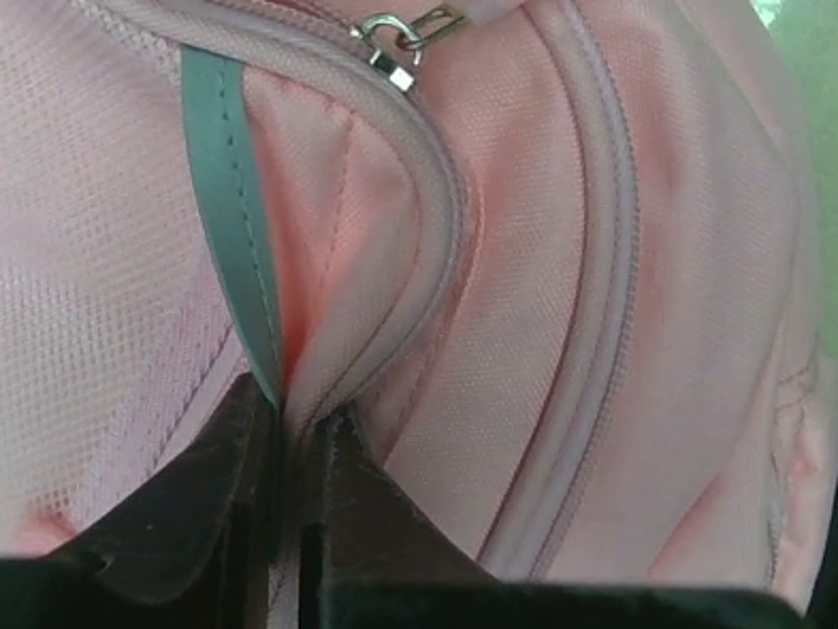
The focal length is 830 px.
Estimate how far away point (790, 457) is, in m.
0.199
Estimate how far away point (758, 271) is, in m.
0.150
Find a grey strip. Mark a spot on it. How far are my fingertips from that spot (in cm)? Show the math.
Where the fingertips would meet: at (296, 400), depth ≈ 14.8 cm
Grey strip: at (218, 160), depth ≈ 12.6 cm
Ahead = object depth − fingertip depth = 12.6 − 14.8 = -2.2 cm
Right of the fingertips ≈ -1.1 cm
Down from the fingertips ≈ -4.0 cm
Straight-line distance = √(ahead² + right² + down²) = √((-2.2)² + (-1.1)² + (-4.0)²) = 4.7 cm
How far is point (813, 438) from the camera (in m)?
0.202
